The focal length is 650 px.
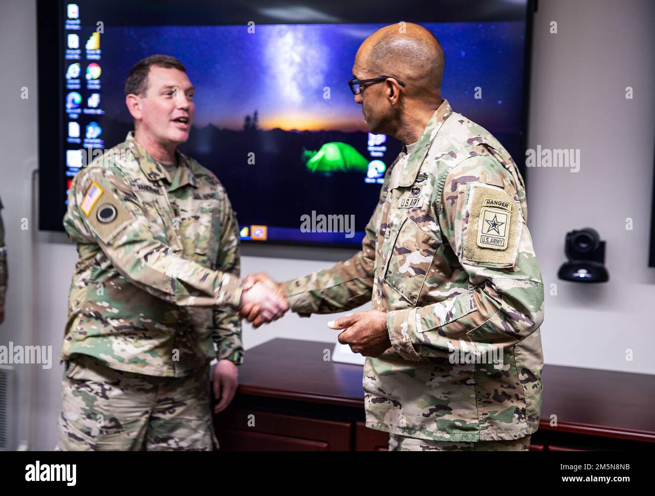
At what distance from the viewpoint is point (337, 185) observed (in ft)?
8.98

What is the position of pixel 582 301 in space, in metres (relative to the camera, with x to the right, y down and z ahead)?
(1.00, 0.21, 2.54)

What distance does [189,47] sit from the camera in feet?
9.41

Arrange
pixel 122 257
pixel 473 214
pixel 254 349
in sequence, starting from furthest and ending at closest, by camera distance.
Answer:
pixel 254 349
pixel 122 257
pixel 473 214

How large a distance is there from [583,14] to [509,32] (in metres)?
0.28

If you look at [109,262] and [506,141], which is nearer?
[109,262]

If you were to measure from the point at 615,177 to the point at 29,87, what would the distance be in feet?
8.89

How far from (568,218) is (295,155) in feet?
3.76

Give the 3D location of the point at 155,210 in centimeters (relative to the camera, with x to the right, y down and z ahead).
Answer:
(-52, -11, 197)

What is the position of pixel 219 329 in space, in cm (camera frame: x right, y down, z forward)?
(-36, 28, 219)

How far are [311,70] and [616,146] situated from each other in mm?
1251

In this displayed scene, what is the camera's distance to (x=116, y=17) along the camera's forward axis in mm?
2951

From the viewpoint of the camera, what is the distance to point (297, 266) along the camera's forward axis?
2.86 meters

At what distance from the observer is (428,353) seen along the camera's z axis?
140cm

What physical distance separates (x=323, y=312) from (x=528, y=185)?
3.61 feet

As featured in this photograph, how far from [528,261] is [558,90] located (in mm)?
1396

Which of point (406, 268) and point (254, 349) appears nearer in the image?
point (406, 268)

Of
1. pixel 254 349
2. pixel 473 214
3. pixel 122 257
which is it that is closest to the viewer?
pixel 473 214

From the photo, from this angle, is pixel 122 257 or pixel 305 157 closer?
pixel 122 257

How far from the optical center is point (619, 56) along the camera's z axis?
2.41m

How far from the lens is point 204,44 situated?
112 inches

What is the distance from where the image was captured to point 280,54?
2.77m

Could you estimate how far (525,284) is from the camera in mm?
1313
